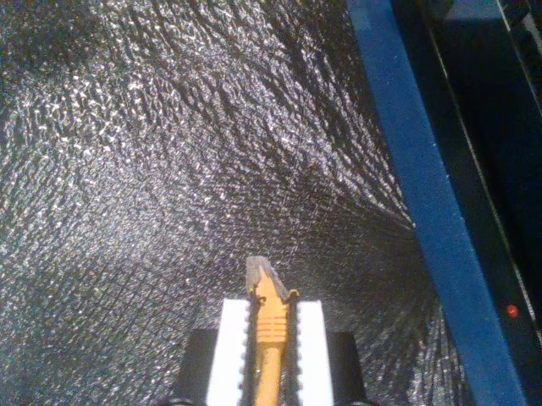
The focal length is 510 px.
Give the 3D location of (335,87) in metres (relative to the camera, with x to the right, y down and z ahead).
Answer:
(0.051, -0.100, 0.452)

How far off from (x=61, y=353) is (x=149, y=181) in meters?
0.133

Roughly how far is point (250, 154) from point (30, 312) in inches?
7.66

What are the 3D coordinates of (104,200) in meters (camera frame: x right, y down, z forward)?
(-0.126, 0.000, 0.378)

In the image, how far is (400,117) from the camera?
511mm

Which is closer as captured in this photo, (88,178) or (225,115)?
(88,178)

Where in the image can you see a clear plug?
[262,271]

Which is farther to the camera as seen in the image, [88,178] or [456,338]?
[456,338]

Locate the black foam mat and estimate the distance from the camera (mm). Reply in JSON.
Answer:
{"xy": [169, 169], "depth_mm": 397}

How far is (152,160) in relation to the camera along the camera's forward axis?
0.395 metres

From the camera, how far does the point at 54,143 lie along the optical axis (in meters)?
0.379

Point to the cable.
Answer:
[268, 329]

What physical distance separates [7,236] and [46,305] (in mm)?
55

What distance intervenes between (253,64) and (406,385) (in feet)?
0.933

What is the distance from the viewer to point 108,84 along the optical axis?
1.314 ft

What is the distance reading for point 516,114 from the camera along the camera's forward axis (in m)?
0.416

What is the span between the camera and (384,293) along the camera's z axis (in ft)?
1.366

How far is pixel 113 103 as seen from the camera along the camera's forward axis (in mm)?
398

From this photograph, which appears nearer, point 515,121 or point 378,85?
point 515,121

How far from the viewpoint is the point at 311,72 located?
0.449 meters
